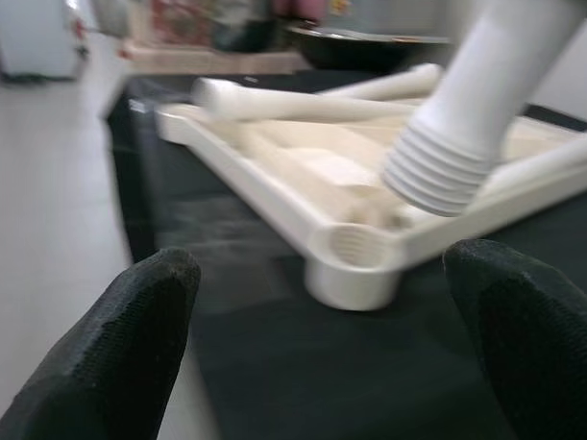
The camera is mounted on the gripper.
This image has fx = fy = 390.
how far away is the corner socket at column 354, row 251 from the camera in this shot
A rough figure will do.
244 mm.
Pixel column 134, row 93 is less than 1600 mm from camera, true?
Yes.
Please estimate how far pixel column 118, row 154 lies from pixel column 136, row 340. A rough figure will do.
915 mm.
